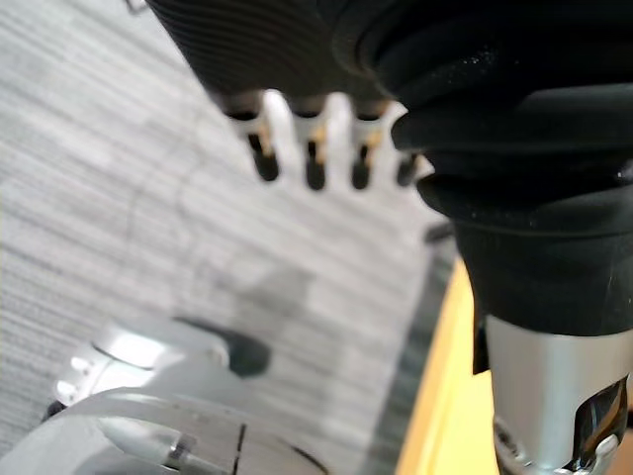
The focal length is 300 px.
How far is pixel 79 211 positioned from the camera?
0.489m

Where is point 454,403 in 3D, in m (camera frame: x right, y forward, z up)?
(0.190, 0.452, -0.235)

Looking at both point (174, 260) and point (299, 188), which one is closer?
point (174, 260)

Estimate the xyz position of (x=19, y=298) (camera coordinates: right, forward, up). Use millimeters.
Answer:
(-461, 441, -77)

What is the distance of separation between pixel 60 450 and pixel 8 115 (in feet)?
2.137

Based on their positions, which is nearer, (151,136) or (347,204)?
(151,136)

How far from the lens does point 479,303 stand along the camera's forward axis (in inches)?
3.17

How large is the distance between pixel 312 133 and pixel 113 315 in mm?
504

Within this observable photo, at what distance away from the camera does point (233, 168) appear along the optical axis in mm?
598

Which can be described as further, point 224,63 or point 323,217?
point 323,217

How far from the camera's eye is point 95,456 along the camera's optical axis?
0.079 m

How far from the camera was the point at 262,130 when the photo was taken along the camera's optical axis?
0.143 metres

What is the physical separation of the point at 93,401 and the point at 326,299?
20.64 inches

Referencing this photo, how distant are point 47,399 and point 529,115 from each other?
0.637 metres

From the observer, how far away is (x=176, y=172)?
55.6 centimetres

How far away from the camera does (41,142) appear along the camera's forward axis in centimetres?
48.6

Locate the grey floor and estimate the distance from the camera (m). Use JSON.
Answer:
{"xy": [120, 197], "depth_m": 0.514}

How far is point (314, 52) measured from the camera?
0.083 meters
